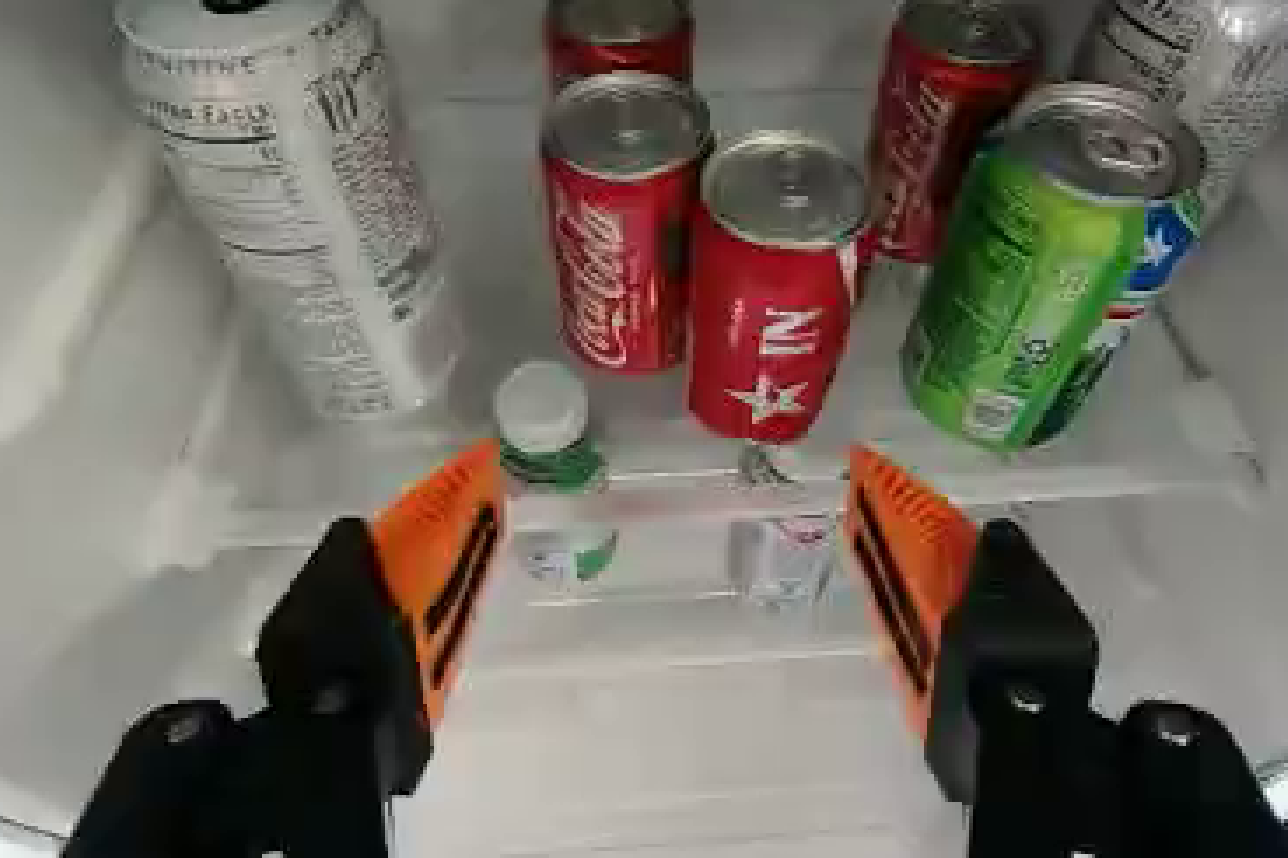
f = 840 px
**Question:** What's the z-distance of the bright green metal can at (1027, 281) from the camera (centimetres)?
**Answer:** 24.5 centimetres

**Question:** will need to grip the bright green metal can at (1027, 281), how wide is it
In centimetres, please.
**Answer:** 5.2 centimetres

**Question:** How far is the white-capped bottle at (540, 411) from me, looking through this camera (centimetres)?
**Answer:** 36.1 centimetres

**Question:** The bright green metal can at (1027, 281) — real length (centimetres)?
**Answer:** 12.5 centimetres

